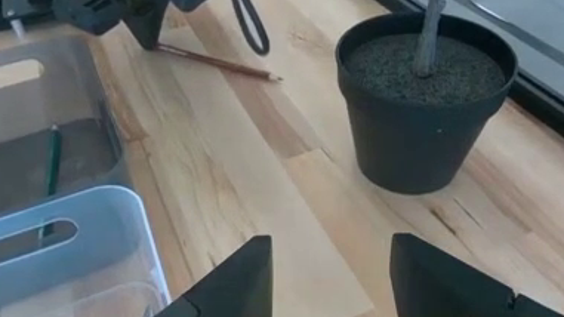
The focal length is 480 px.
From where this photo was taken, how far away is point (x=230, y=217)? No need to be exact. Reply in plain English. Maybe 36 cm.
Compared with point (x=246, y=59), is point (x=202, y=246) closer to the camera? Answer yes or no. yes
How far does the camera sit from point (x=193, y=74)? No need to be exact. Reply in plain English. About 51 cm from the camera.
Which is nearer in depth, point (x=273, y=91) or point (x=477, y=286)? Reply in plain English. Point (x=477, y=286) is closer.
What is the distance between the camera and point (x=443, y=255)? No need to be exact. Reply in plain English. I'd say 9 cm.
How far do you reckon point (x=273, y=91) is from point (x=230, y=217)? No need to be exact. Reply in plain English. 16 cm or so.
